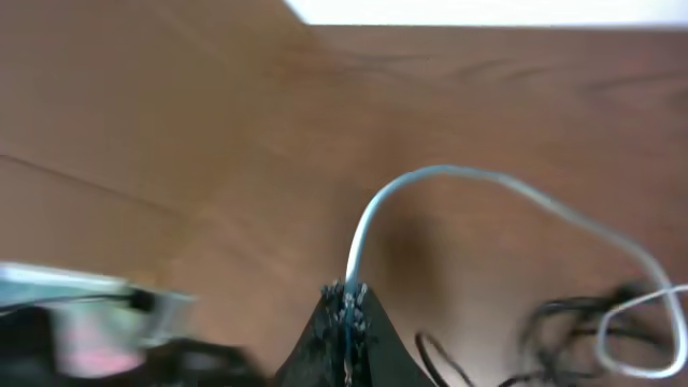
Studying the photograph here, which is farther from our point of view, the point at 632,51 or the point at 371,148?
the point at 371,148

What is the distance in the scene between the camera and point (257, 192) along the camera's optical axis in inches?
32.18

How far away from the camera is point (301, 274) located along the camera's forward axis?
0.654 m

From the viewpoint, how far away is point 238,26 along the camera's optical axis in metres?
0.838

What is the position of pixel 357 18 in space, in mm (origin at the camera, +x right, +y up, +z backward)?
(38, 399, -801)

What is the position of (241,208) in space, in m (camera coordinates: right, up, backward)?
(-0.237, -0.038, -0.833)

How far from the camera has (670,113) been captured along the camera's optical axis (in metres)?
0.416

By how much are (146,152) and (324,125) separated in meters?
0.413

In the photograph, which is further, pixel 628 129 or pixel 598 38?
pixel 598 38

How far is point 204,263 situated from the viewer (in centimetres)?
83.9

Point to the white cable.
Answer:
[450,171]

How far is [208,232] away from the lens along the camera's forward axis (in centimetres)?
87.6

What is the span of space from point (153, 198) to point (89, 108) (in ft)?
0.783

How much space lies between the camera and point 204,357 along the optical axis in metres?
0.380

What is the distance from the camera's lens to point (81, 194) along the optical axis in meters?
0.736

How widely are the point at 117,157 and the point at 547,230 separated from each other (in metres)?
0.828

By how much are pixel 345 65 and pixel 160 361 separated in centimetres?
67.7

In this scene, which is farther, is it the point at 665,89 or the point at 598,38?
the point at 598,38
